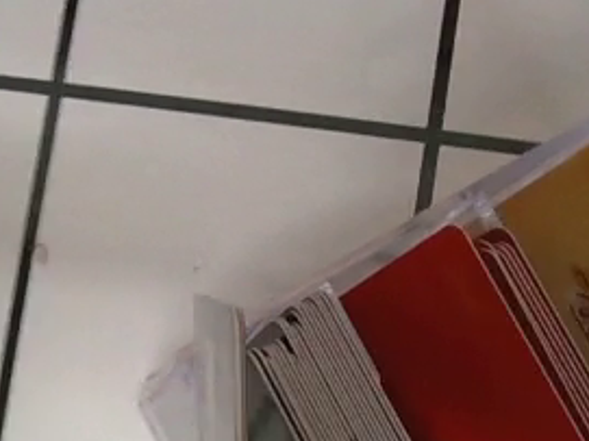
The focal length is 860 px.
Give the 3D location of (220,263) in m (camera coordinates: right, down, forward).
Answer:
(-0.019, 0.011, 0.221)

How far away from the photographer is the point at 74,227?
22.3 cm

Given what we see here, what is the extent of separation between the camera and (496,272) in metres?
0.158

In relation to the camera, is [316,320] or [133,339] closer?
[316,320]

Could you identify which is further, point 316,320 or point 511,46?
point 511,46

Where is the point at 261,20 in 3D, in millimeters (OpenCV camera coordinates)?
(-9, -51, 235)

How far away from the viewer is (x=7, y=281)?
22.0cm

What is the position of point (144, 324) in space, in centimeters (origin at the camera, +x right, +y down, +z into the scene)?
(-3.9, 2.7, 21.7)

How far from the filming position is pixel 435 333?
0.544ft

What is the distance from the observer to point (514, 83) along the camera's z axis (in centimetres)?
23.0

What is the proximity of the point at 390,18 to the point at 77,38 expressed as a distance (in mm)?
83

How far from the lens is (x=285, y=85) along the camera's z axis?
0.757 ft

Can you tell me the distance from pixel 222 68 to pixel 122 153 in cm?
3.4

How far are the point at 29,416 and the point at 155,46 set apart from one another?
10.2 cm

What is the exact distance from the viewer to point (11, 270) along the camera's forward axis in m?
0.221

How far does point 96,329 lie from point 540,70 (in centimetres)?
13.1

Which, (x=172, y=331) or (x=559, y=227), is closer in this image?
(x=559, y=227)

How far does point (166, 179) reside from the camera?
226mm

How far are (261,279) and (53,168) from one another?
63 millimetres

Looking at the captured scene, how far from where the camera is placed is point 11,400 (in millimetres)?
213

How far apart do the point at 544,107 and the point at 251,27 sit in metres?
0.078
